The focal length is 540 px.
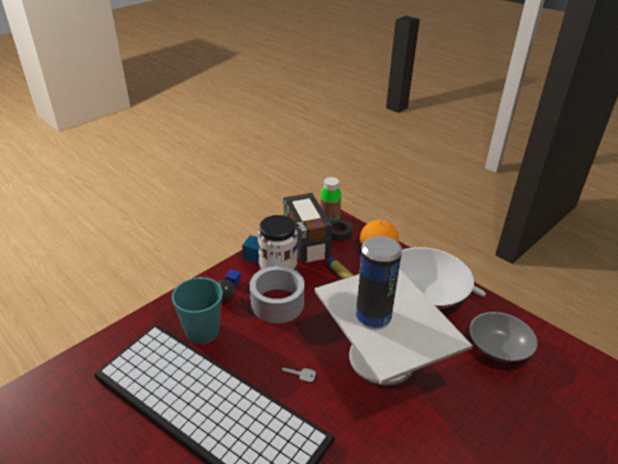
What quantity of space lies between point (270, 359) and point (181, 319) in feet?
0.52

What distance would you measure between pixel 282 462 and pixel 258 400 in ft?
0.33

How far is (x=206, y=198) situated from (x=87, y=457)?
69.14 inches

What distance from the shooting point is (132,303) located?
1875 millimetres

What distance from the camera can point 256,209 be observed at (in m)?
2.35

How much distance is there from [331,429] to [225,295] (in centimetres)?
29.9

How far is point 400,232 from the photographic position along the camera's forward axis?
7.347ft

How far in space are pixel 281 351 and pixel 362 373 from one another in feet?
0.45

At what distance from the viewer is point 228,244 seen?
2.15 meters

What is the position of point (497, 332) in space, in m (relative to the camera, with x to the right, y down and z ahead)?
(0.311, 0.166, 0.922)

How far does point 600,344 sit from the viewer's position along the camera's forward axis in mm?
1786

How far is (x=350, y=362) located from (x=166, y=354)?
0.29 metres

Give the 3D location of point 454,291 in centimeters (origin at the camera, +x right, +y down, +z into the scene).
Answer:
(25.9, 10.7, 99.0)

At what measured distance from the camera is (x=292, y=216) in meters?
1.06

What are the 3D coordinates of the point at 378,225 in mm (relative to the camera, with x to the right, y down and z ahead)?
(132, -12, 1049)

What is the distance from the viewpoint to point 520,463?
74.3cm

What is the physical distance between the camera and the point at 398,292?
0.85 m

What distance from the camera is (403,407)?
2.646 ft
